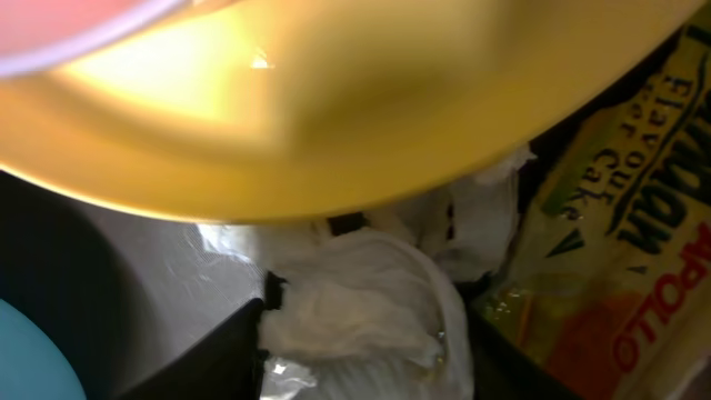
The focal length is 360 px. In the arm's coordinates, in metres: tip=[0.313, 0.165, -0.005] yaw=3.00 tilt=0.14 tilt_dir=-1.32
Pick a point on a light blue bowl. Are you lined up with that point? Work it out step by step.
Light blue bowl: pixel (38, 377)
Where the gripper would land: (351, 330)
Offset right in the image ≈ -0.085 m
Offset up in the image ≈ -0.014 m
Image right, in the arm's axes = (cos(yaw), sin(yaw)) = (cos(3.00), sin(3.00)) = (-0.990, 0.141)
Image up, in the arm's axes = (-sin(yaw), cos(yaw)) = (-0.141, -0.990)
Move = offset right × image right + offset up × image up = -0.085 × (-0.990, 0.141) + (-0.014) × (-0.141, -0.990) = (0.086, 0.002) m
Target = tip + move = (0.313, 0.165) + (0.086, 0.002) = (0.399, 0.167) m
Length of the move = √(0.086² + 0.002²) = 0.086 m
Lined up (within 0.02 m)? 0.086 ≥ 0.02, so no
